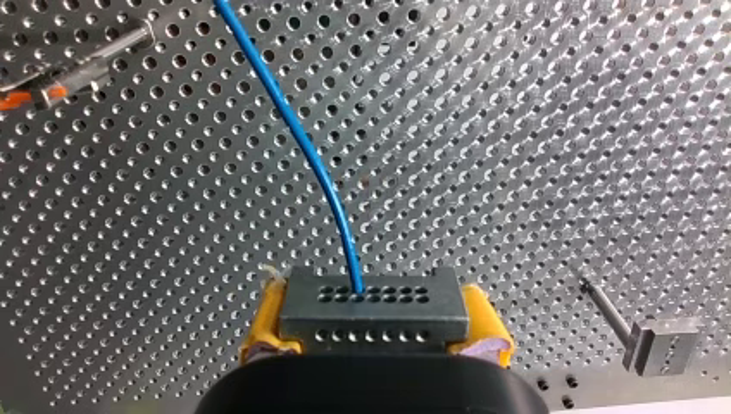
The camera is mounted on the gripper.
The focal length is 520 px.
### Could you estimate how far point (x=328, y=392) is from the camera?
0.087 m

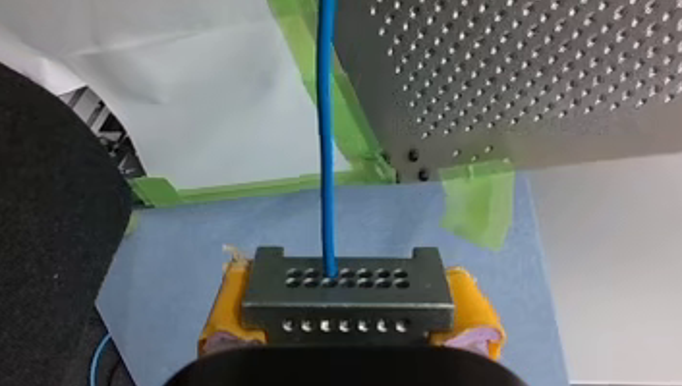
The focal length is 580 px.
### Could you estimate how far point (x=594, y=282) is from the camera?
0.832 m

